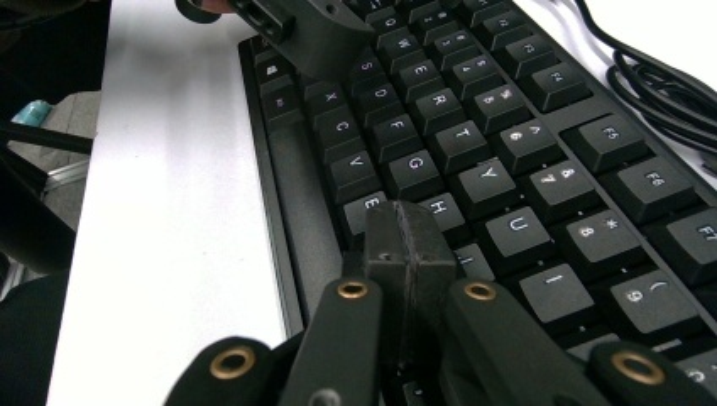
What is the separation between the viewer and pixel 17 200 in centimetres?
32.1

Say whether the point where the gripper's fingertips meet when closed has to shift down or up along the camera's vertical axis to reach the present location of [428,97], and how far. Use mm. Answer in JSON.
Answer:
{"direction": "up", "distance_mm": 47}

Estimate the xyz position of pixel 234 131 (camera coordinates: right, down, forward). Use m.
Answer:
(-0.061, -0.035, 0.179)

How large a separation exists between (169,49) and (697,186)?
26.5 centimetres

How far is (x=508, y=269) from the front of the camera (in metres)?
0.101

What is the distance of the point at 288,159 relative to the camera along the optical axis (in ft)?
0.464

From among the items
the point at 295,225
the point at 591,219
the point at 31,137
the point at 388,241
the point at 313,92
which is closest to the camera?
the point at 388,241

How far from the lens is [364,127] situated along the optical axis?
0.145 m

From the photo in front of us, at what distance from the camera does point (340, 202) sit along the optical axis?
0.125 m

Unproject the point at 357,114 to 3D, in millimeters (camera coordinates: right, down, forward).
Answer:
(0, -36, 150)

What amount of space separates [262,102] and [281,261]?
7.8 centimetres

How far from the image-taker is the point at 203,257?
14.6 cm

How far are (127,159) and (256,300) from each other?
0.367 feet

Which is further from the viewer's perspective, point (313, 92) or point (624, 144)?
point (313, 92)

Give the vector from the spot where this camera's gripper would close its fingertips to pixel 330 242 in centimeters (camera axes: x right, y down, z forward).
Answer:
(-1.8, 0.6, 0.6)

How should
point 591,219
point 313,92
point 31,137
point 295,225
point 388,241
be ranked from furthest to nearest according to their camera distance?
point 31,137, point 313,92, point 295,225, point 591,219, point 388,241

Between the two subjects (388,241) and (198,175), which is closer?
(388,241)

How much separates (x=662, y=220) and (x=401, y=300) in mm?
81

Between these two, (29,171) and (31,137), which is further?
(29,171)

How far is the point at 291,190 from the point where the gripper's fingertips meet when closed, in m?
0.041

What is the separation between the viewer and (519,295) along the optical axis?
0.320 ft

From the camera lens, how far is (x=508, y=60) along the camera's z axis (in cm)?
14.2

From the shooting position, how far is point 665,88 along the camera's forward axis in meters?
0.140

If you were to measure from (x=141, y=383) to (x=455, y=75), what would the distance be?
0.521 ft

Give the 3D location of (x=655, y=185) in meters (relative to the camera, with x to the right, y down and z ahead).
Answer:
(0.083, -0.005, 0.102)

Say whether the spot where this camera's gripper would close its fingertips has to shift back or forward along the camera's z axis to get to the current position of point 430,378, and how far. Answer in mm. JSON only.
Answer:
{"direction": "back", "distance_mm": 35}

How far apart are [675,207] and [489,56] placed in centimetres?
8.4
